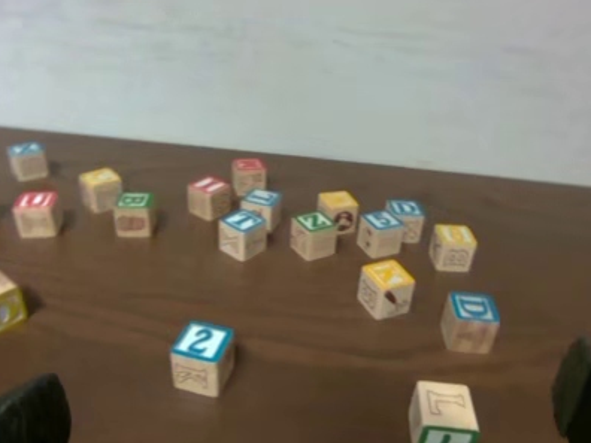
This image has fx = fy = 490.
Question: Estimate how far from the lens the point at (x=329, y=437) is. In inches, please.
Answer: 10.8 inches

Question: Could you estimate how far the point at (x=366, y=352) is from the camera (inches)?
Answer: 13.1 inches

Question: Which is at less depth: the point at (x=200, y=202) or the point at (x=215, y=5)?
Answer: the point at (x=200, y=202)

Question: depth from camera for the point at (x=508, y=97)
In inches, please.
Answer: 21.7 inches

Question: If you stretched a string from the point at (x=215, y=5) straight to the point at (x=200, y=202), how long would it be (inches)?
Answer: 9.1 inches

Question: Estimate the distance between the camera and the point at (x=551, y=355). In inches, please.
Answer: 13.5 inches

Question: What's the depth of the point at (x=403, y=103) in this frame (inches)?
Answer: 22.3 inches

